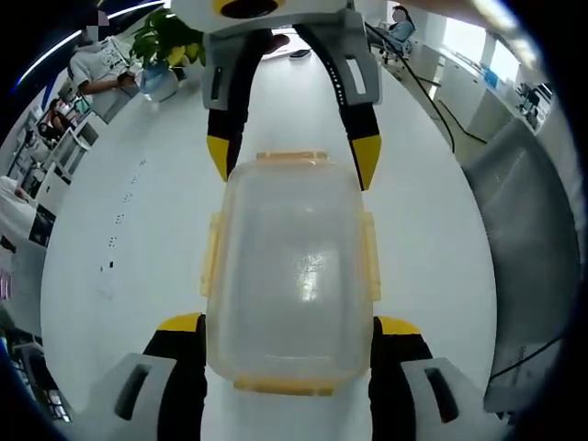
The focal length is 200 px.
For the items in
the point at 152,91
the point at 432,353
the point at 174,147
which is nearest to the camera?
the point at 432,353

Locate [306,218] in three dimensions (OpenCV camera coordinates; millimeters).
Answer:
(12, -7, 166)

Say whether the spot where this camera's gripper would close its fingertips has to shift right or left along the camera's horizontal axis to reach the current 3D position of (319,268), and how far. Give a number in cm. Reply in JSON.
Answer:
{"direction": "right", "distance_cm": 2.4}

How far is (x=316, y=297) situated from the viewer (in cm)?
13.8

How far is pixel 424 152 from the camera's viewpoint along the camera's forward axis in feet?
0.82

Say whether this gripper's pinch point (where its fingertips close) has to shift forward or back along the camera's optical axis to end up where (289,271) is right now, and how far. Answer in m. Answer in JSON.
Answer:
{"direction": "forward", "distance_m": 0.025}

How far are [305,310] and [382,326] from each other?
62 millimetres

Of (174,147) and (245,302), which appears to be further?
(174,147)

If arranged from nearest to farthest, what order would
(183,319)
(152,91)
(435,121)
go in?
(183,319), (152,91), (435,121)

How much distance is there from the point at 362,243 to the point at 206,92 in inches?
6.63

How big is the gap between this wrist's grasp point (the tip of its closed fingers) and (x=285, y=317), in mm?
18

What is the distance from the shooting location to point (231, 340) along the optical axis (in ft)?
0.40

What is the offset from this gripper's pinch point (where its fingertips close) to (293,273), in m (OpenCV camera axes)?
(0.004, -0.014, 0.024)

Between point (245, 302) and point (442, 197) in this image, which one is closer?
point (245, 302)

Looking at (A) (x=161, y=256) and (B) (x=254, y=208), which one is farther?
(A) (x=161, y=256)

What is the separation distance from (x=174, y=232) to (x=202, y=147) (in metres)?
0.15

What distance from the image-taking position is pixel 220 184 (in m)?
0.24

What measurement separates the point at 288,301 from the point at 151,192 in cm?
27.8

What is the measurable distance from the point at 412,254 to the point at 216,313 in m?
0.20

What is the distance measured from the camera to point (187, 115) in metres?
0.34

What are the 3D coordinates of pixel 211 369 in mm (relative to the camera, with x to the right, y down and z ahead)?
(-83, 148, 148)

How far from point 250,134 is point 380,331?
305 mm

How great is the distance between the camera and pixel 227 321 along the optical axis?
5.13 inches

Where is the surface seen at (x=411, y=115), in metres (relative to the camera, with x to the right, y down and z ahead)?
(0.245, -0.230, 0.296)

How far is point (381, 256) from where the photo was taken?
188mm

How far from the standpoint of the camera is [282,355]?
0.382ft

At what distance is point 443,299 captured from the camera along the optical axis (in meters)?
0.16
